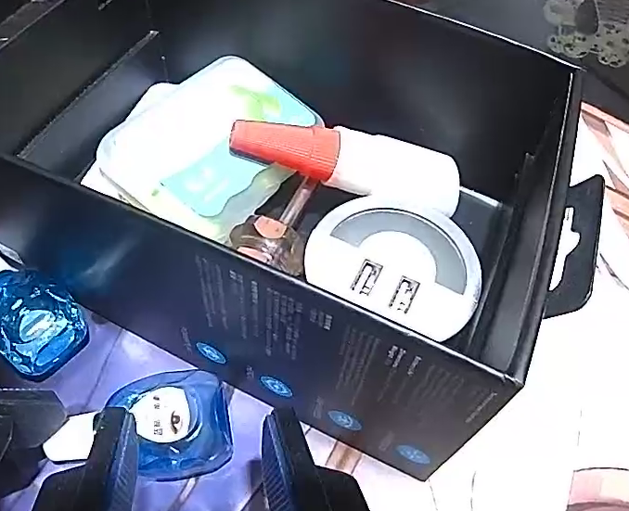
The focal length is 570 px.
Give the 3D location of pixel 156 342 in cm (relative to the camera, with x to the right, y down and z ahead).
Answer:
(-5.1, 2.8, 17.8)

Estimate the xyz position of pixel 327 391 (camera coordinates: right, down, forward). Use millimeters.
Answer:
(4, 34, 142)

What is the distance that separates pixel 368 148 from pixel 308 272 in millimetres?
51

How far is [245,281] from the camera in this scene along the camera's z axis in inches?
4.69

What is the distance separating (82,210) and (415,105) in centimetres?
13.0

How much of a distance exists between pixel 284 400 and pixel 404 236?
6.7 centimetres

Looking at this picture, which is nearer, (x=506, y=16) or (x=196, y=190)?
(x=196, y=190)

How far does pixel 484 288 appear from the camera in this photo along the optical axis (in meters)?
0.178

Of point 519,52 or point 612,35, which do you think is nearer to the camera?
point 519,52

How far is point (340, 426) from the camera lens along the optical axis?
0.156 m

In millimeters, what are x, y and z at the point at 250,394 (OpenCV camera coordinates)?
(-19, 43, 173)

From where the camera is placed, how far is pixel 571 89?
159 millimetres

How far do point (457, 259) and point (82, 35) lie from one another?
0.159m

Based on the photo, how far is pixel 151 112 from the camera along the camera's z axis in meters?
0.190

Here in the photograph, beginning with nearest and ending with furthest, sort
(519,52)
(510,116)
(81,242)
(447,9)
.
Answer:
1. (81,242)
2. (519,52)
3. (510,116)
4. (447,9)

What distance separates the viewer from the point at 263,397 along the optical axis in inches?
6.64

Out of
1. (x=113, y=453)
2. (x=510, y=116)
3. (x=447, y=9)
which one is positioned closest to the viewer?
(x=113, y=453)

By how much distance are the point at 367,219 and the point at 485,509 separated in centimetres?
10.1

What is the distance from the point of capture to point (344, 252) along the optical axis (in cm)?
18.2

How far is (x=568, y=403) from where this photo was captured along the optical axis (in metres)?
0.178

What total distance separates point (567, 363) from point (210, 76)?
6.62 inches

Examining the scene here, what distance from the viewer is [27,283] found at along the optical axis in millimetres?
172

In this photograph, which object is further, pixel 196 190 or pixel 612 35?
pixel 612 35
